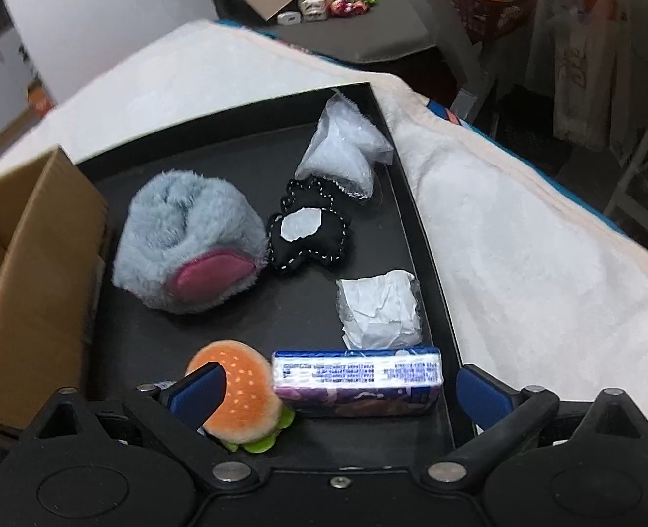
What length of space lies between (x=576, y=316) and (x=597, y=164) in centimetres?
51.7

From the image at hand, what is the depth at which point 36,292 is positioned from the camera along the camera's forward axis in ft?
0.577

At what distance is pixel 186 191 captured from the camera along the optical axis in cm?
20.3

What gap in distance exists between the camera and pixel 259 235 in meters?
0.219

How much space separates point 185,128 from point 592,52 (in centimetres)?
55.1

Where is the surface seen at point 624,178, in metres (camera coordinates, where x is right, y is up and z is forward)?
(0.485, 0.145, 0.435)

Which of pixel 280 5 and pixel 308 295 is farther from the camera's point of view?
pixel 280 5

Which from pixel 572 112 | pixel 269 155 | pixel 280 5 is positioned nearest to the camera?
pixel 269 155

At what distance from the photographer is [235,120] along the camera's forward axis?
0.309m

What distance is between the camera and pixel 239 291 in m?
0.223

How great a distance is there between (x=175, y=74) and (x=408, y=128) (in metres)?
0.394

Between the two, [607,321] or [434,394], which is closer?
[434,394]

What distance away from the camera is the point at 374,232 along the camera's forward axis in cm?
24.3

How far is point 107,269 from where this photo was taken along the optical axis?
0.879ft

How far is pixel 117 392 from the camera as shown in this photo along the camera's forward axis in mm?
207

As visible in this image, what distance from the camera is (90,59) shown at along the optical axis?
1.147 m

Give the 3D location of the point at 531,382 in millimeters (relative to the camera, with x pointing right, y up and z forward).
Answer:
(114, -65, 170)

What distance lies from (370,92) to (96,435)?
0.301 metres

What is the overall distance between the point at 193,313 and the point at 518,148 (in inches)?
23.67

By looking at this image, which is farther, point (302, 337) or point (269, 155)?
point (269, 155)

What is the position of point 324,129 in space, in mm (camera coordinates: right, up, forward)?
(0, 100, 261)

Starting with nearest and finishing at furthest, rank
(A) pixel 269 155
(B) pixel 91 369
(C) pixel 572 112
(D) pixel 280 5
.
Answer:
1. (B) pixel 91 369
2. (A) pixel 269 155
3. (C) pixel 572 112
4. (D) pixel 280 5

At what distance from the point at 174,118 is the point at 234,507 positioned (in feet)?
1.434
